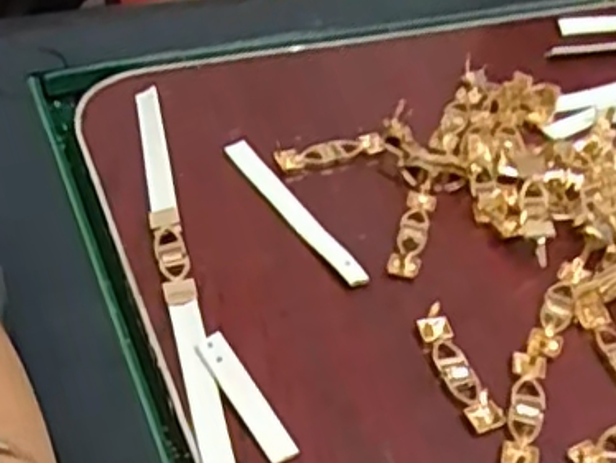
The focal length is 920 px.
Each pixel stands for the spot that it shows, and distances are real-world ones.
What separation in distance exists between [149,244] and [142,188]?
3.5 cm

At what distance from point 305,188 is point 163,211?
6.4 cm

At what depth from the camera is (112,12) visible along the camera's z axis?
1.578 ft

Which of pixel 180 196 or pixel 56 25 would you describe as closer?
pixel 180 196

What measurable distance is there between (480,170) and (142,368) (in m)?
0.167

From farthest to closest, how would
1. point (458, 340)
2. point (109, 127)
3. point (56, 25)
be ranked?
point (56, 25)
point (109, 127)
point (458, 340)

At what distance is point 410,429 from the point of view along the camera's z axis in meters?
0.306

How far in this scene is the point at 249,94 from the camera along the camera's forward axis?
1.449 feet

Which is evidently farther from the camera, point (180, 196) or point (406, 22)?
point (406, 22)

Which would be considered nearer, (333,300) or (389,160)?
(333,300)

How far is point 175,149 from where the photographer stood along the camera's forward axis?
40.1 cm

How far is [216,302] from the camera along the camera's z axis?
1.097 ft

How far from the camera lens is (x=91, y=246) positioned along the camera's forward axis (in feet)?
1.184

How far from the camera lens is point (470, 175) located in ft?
1.294

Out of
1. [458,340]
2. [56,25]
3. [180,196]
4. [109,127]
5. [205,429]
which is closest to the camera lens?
[205,429]

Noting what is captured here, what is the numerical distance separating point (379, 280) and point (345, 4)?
0.665 ft

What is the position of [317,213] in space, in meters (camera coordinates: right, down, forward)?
(0.004, -0.007, 0.379)

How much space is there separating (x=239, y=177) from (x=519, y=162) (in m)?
0.122

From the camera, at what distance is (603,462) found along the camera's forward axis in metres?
0.297

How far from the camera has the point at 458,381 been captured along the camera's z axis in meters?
0.320

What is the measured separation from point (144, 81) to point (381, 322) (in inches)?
6.93

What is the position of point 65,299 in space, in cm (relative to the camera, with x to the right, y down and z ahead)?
(-9.1, 2.5, 34.3)

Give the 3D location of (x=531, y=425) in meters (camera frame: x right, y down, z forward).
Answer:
(0.075, 0.065, 0.305)
